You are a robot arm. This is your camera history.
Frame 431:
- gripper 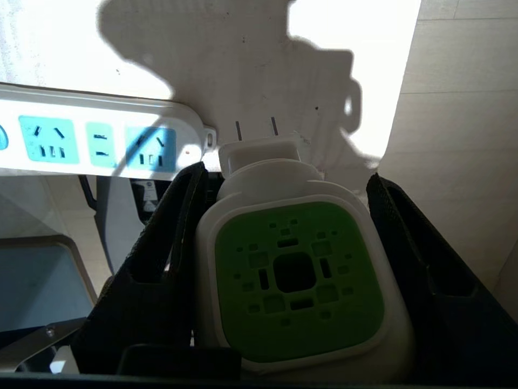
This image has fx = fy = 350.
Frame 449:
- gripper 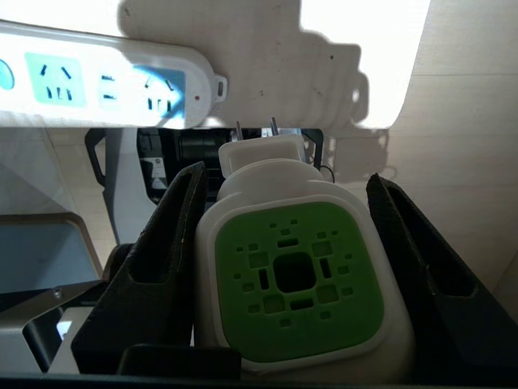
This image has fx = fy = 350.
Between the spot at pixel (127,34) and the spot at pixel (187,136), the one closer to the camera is the spot at pixel (127,34).
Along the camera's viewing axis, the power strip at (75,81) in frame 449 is 23.2 cm out.
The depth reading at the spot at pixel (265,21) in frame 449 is 24.0 cm.
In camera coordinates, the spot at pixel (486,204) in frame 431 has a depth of 127.1 cm.
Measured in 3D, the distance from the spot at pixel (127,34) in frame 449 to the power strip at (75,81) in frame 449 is 4.9 cm.
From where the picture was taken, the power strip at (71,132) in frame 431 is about 24.2 cm away.
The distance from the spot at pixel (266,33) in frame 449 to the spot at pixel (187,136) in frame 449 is 68.1 cm.
